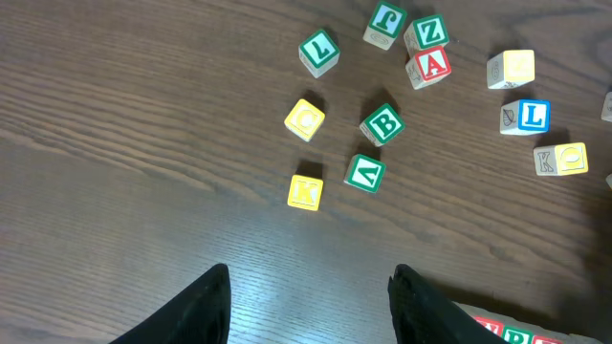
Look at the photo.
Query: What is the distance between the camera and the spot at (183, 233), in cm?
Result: 33.0 centimetres
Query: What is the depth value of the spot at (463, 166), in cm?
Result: 33.0 centimetres
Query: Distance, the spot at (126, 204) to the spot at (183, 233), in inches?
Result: 2.7 inches
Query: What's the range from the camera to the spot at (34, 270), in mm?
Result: 331 millimetres
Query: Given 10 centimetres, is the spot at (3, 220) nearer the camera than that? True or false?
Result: false
